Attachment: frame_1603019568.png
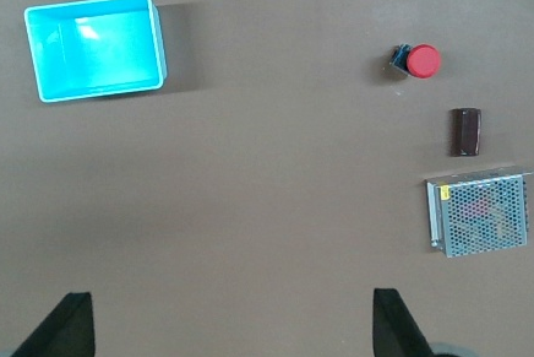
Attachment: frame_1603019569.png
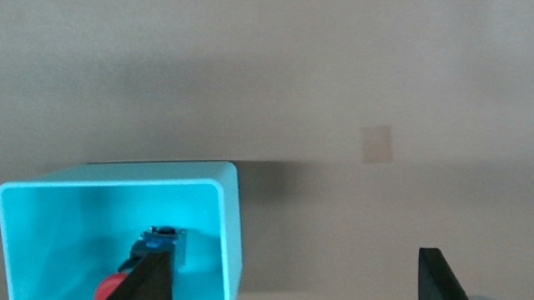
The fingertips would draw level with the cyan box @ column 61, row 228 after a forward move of 14 centimetres.
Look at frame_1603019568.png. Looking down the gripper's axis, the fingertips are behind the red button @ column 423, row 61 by 38 centimetres.
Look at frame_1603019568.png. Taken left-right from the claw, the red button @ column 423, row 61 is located 19 centimetres to the right.
